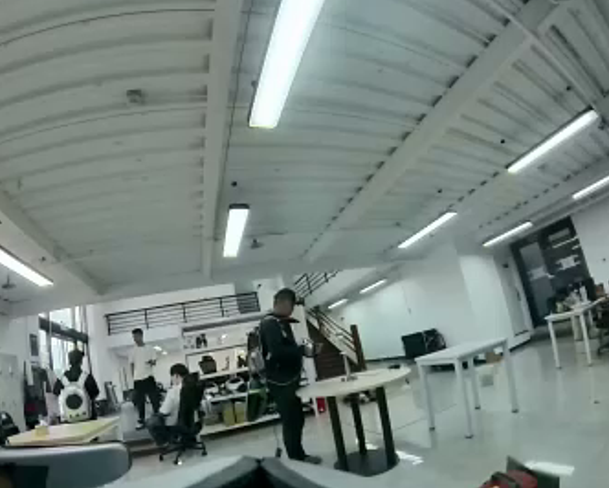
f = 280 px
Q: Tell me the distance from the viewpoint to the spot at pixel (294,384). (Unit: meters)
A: Along the camera's viewing axis, the spot at pixel (294,384) is 2.112 meters out.
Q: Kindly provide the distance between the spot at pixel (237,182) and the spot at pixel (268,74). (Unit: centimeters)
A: As the crow flies, the spot at pixel (237,182) to the spot at pixel (268,74) is 152.6 centimeters.
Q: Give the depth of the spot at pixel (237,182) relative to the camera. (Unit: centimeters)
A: The spot at pixel (237,182) has a depth from the camera of 294.3 centimeters.
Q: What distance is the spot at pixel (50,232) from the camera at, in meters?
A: Relative to the camera, the spot at pixel (50,232) sits at a depth of 2.427 meters.
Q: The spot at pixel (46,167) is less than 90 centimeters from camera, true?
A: No.
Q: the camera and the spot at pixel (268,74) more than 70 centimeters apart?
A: Yes.
